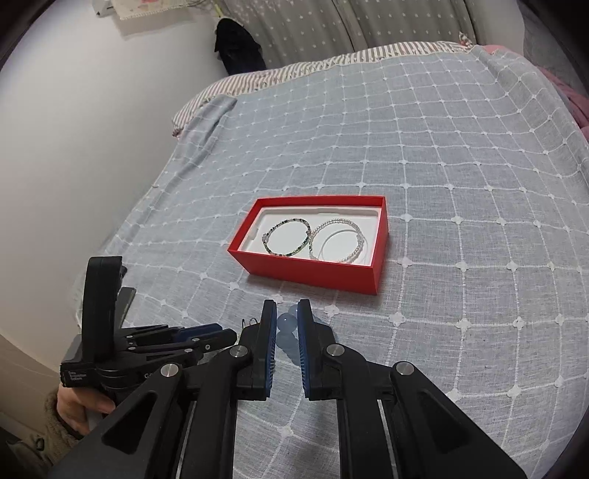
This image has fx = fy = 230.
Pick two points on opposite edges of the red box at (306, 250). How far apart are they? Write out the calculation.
Real span ≈ 11.2 cm
Opposite edges: (302, 283), (315, 196)
Apparent span = √((315 - 302)² + (283 - 196)²) = 88 px
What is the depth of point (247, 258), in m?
0.282
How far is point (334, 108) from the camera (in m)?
0.583
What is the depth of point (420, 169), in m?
0.326
